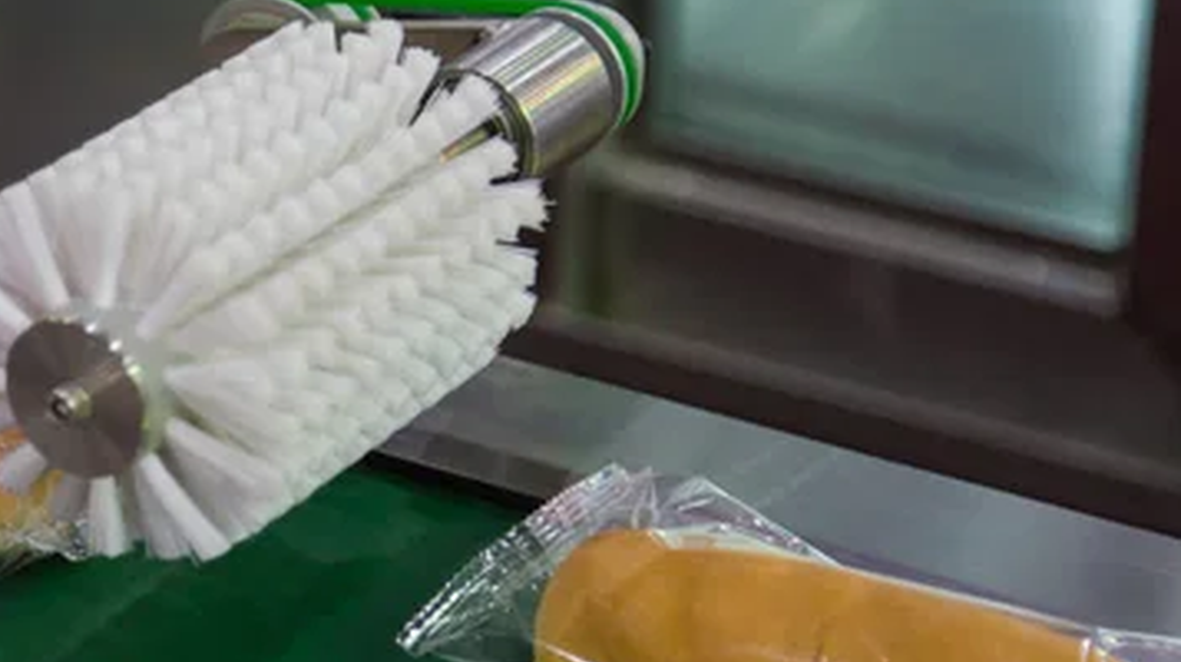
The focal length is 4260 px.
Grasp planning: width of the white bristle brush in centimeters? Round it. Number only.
10
